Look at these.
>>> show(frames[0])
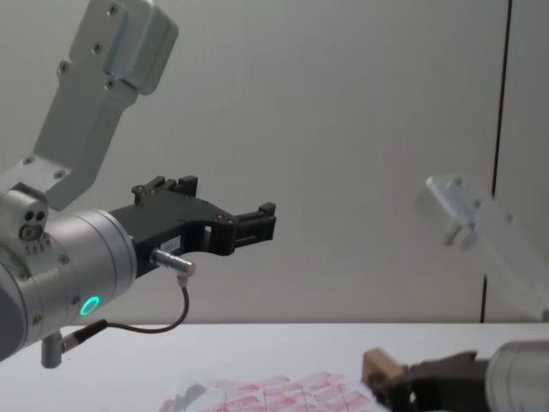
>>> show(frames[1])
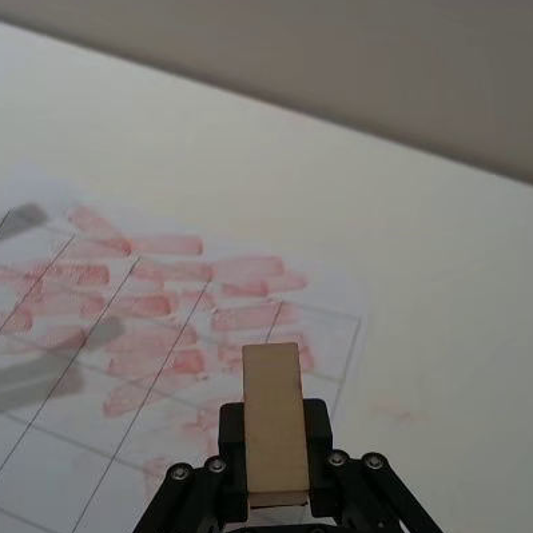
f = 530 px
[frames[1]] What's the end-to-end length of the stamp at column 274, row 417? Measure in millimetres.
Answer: 48 millimeters
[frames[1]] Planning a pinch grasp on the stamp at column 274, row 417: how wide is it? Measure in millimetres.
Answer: 18 millimeters
